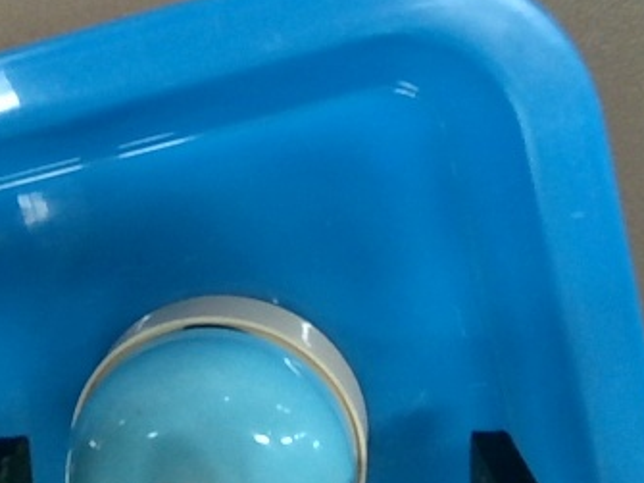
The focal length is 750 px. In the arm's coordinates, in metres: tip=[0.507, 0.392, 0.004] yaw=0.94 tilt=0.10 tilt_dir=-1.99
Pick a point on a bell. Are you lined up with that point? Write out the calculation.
Bell: at (214, 474)
Spot straight below the gripper: (251, 447)
Offset right in the picture: about -0.002 m
Offset up in the picture: about 0.011 m (measured in the arm's xy plane; from this camera angle, the point appears below the landing spot)
Picture right, in the arm's axes = (cos(yaw), sin(yaw)) = (cos(0.94), sin(0.94)) = (0.590, 0.808)
Picture up, in the arm's axes = (-sin(yaw), cos(yaw)) = (-0.808, 0.590)
Move = offset right * picture right + offset up * picture up = -0.002 * (0.590, 0.808) + 0.011 * (-0.808, 0.590) = (-0.010, 0.005) m
Target = tip + move = (0.507, 0.392) + (-0.010, 0.005) = (0.497, 0.397) m
Length of the move = sqrt((-0.010)^2 + 0.005^2) = 0.011 m
Lined up (within 0.02 m)? 0.011 < 0.02, so yes
